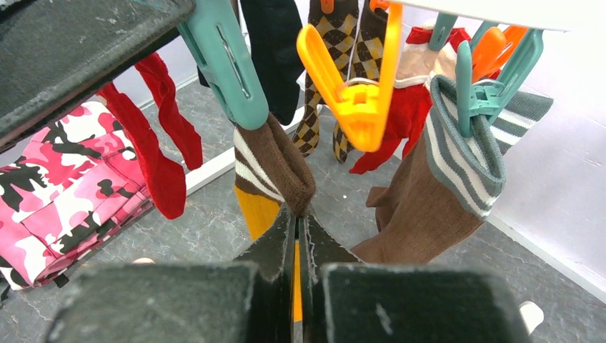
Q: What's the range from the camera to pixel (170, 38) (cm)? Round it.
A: Depth: 11cm.
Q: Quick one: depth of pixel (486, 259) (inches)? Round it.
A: It's about 21in away.
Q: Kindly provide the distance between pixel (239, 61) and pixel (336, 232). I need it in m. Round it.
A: That's roughly 0.47m.
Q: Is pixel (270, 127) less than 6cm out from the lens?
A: No
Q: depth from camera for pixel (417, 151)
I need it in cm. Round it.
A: Its depth is about 23cm.
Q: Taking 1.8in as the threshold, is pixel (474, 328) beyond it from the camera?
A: No
